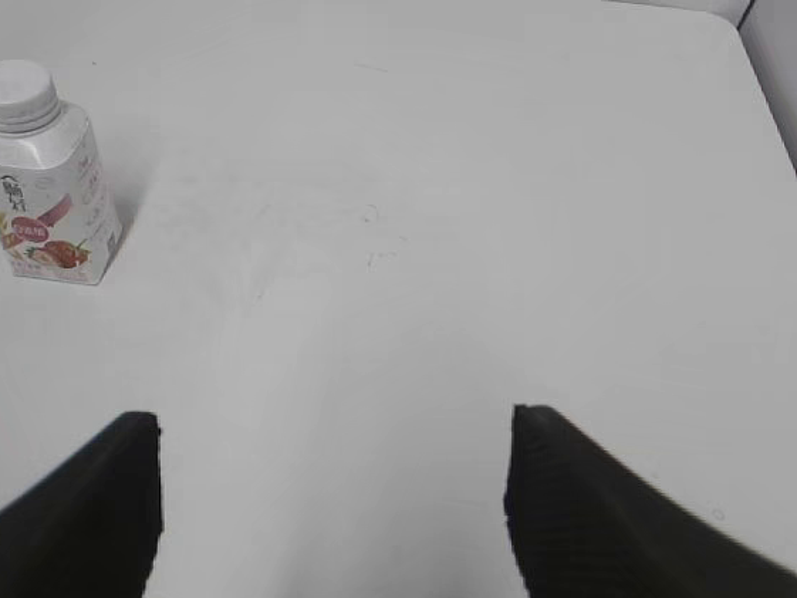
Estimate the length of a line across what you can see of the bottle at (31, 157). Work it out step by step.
Real size ≈ 12.8 cm
Edges: (3, 62), (68, 281)
Size in the image = sqrt((68 - 3)^2 + (281 - 62)^2) = 228 px
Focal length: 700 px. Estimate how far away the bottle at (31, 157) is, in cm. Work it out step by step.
Depth = focal length * real size / size in the image = 700 * 12.8 / 228 = 39.3 cm
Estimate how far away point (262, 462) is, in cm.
37.0
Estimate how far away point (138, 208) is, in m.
0.476
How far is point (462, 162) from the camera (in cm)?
52.1
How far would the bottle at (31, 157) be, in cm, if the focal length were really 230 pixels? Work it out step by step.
Depth = focal length * real size / size in the image = 230 * 12.8 / 228 = 12.9 cm
